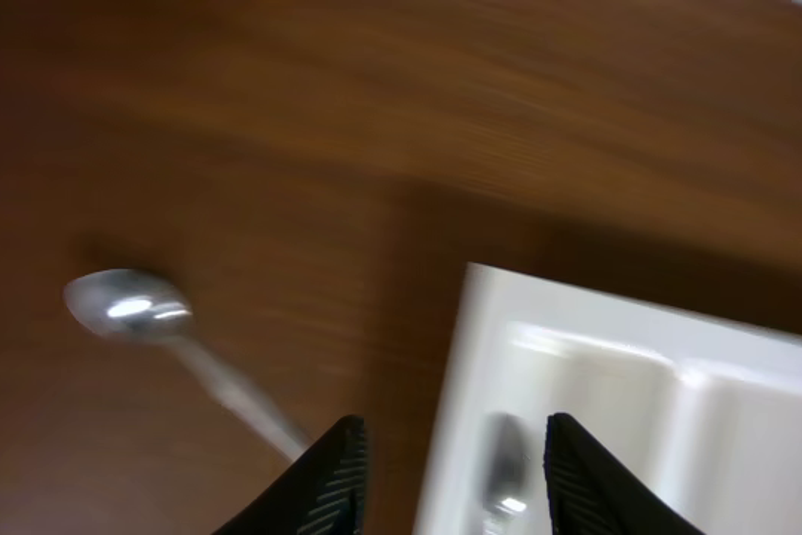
<question>How far is the fingertip position from the metal utensil @ (126, 305)? Report lengths in mm. Leave out the unit.</question>
<answer>189</answer>
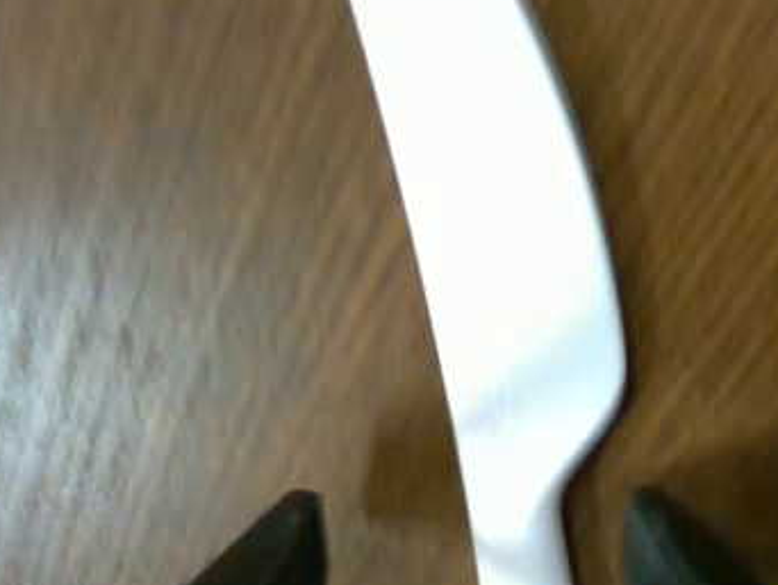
<question>How far is the fingertip position from the white plastic knife @ (469, 94)? Report lengths in mm. Leave out the unit.</question>
<answer>54</answer>
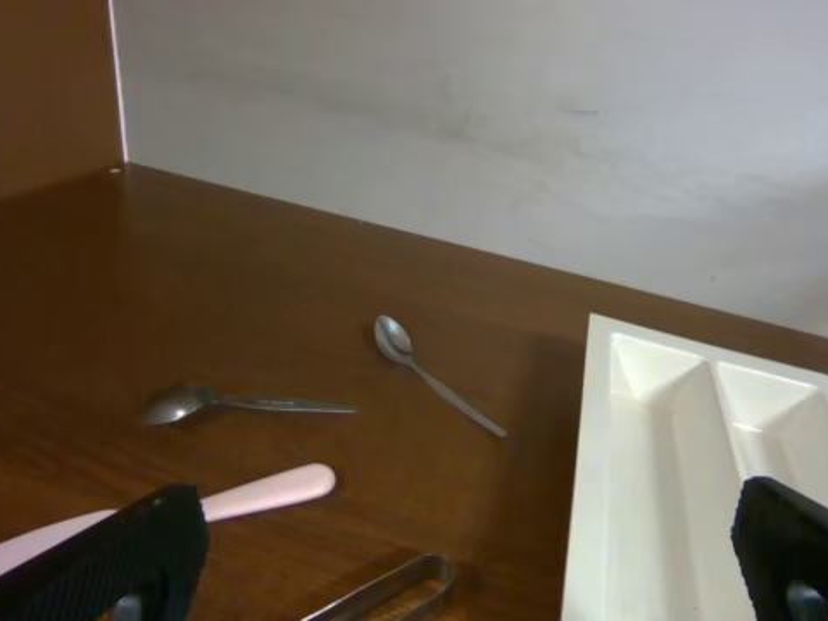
<question>How far is the fingertip position from the metal utensil @ (394, 342)? Report lengths in mm. Leave out the unit.</question>
<answer>341</answer>
